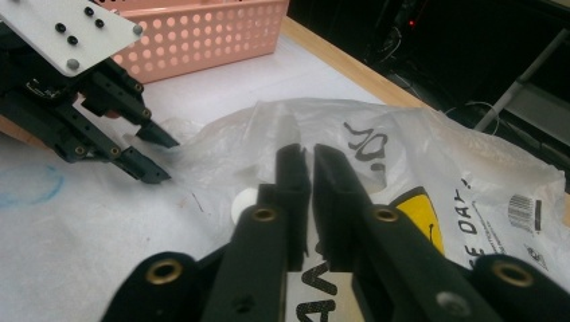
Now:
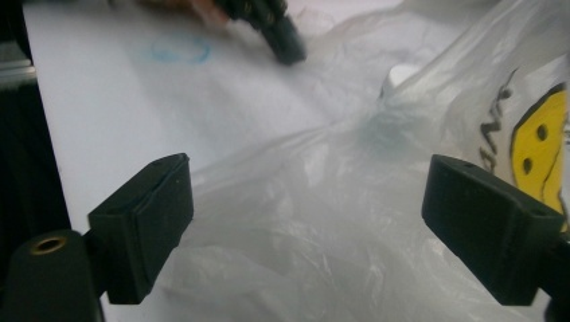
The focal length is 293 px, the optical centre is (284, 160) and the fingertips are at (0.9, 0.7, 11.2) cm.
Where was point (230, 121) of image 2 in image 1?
[70, 276]
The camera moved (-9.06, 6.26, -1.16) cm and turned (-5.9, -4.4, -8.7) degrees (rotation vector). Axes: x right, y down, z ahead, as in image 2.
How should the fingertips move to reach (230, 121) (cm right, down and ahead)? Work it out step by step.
In image 1: (70, 276)
Lens distortion: small
Without the rotation = (70, 276) rotated by (5.9, 4.4, 8.7) degrees = (97, 209)
Shift in x = 97 - 230 = -133 px
Pixels from centre = 97 - 284 = -187 px
Depth = (focal length * move right - pixels from centre * move ahead) / shift = (293 * (-9.06) - (-187) * (-1.16)) / (-133) = (-2654.58 - 216.92) / (-133) = -2871.5 / (-133) = 21.6 cm
Right of the camera = (x - centre x) * depth / focal length = (230 - 284) * 21.6 / 293 = -4.0 cm
Down from the camera = (y - centre y) * depth / focal length = (121 - 160) * 21.6 / 293 = -2.9 cm
Offset = (right, down, depth) - fingertips = (-4.0, -2.9, 21.6) - (0.9, 0.7, 11.2) = (-4.9, -3.6, 10.4) cm
Between the fingers? no
